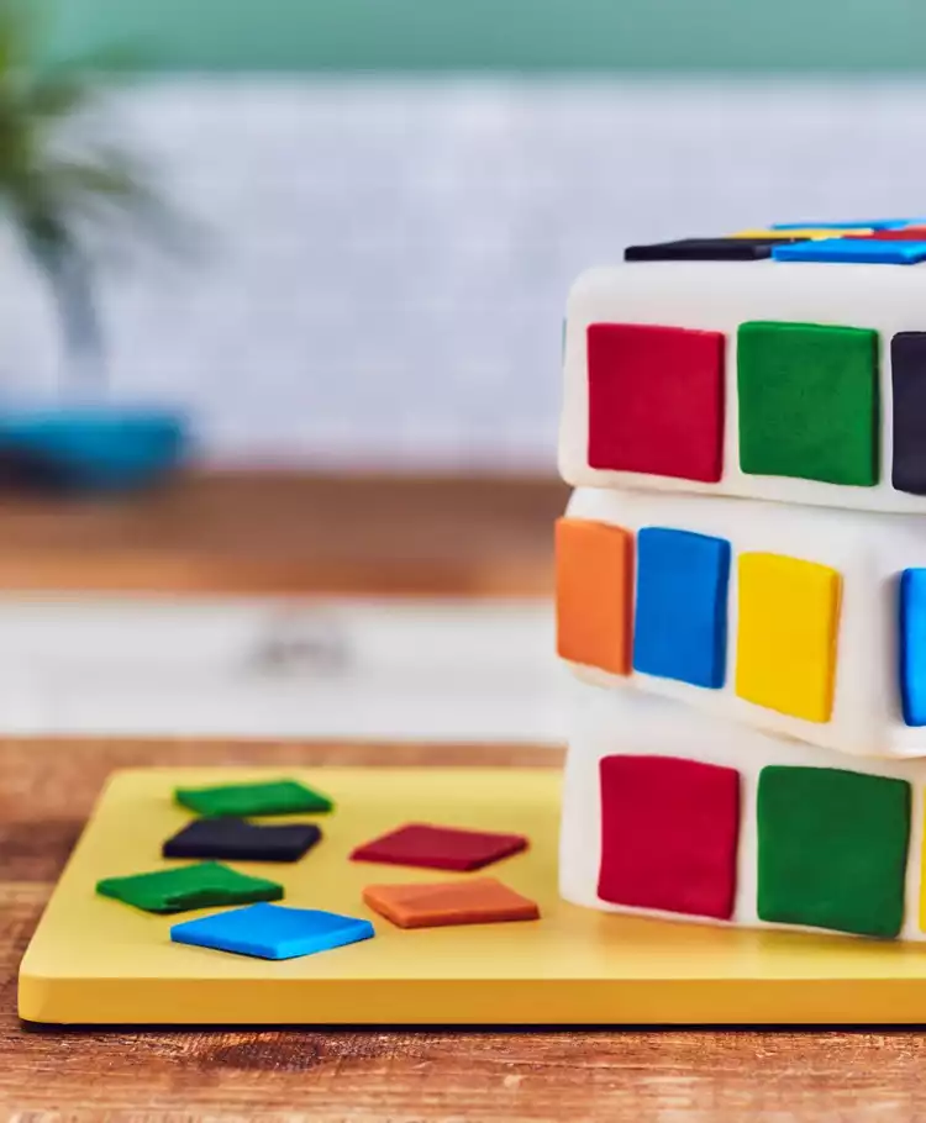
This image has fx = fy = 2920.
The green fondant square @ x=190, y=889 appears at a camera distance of 0.795 metres.
